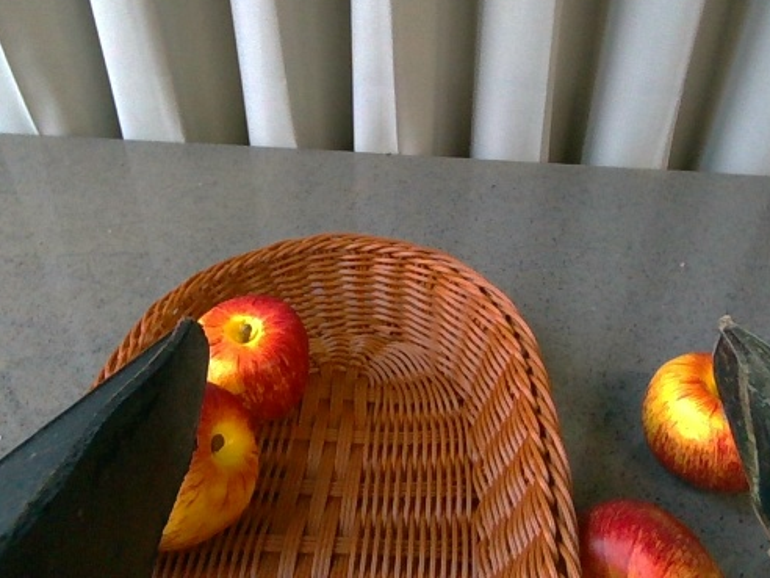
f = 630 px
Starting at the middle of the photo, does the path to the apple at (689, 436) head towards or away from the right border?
Towards
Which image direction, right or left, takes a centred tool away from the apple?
Left
